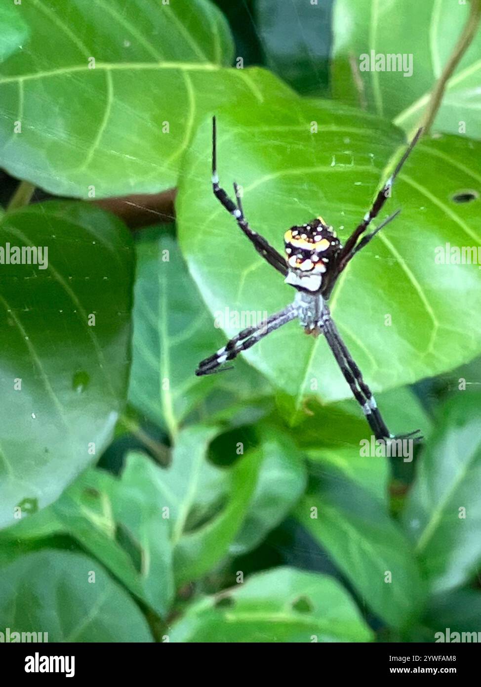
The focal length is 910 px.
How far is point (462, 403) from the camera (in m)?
0.19
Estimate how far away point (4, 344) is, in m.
0.17
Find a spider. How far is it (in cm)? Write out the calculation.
Location: (311, 284)
Endpoints: (215, 119), (377, 438)
Size in pixels = √((377 − 215)² + (438 − 119)²) = 358 px
True size ≈ 5.8 cm
Distance = focal length × true size / size in pixels = 910 × 5.8 / 358 = 14.7 cm
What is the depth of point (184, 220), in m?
0.14
